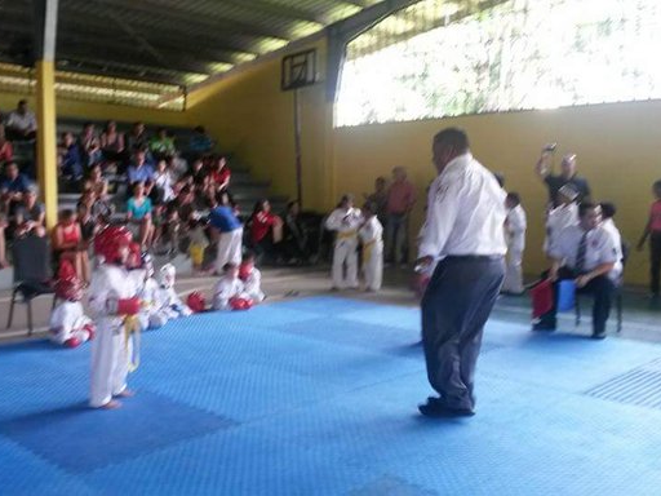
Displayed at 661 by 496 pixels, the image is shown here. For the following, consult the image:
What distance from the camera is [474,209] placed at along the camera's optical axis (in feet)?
13.5

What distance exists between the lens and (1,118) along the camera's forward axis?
12041 mm

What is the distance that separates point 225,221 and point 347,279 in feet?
6.68

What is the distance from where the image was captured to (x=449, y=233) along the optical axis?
410cm

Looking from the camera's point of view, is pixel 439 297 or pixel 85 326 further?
pixel 85 326

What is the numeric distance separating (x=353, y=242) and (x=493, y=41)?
4.78m

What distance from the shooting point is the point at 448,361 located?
4.20m

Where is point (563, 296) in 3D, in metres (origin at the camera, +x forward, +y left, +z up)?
(6.90, -2.37, -0.49)

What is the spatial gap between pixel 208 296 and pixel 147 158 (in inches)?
190

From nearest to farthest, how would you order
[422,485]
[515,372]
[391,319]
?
[422,485] < [515,372] < [391,319]

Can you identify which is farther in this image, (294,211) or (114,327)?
(294,211)

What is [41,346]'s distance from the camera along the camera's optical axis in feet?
19.7

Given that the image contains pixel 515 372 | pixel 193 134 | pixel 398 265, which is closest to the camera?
pixel 515 372

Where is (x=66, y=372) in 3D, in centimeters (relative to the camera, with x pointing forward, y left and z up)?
(520, 207, -98)

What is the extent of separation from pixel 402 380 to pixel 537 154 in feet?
24.0

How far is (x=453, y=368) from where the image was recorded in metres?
4.23

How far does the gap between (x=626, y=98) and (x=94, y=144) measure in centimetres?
912

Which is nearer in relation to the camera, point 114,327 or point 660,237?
point 114,327

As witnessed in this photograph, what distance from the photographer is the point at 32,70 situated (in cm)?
1437

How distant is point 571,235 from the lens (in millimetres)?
7222

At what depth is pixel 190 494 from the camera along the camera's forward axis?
317 centimetres

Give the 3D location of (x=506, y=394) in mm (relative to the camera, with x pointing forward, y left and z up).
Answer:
(4852, -1261, -1050)

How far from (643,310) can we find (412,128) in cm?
597
